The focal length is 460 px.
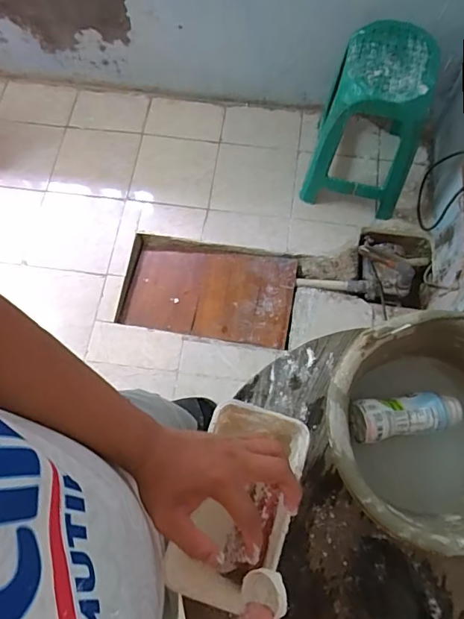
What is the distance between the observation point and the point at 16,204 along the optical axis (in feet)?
5.592

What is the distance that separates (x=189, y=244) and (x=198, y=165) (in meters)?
0.308

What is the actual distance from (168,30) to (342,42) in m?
0.591

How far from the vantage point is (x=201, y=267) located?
161.3cm

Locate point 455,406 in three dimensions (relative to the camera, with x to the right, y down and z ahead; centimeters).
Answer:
(28.6, 12.4, 58.5)

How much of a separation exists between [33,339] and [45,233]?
1385mm

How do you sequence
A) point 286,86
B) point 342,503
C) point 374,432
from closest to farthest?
point 374,432
point 342,503
point 286,86

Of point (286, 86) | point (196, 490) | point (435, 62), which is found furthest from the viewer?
point (286, 86)

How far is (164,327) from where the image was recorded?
5.097 ft

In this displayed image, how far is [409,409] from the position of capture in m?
0.564

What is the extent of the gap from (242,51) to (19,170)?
0.958 m

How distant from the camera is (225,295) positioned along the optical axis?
5.142 ft

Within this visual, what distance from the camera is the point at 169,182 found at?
5.510 ft

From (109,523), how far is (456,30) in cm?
165.6

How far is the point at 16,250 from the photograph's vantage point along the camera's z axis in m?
1.618

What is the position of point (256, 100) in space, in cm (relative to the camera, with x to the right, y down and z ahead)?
(9.3, -80.6, 175.9)

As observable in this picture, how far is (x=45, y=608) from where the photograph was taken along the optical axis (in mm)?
240

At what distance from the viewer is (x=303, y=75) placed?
5.483 ft

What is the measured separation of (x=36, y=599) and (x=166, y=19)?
66.21 inches

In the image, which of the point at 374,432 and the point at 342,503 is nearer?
the point at 374,432

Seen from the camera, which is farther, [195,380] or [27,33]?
[27,33]

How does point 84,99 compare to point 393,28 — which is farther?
point 84,99

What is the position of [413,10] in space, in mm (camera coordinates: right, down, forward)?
(556, -917, 1399)
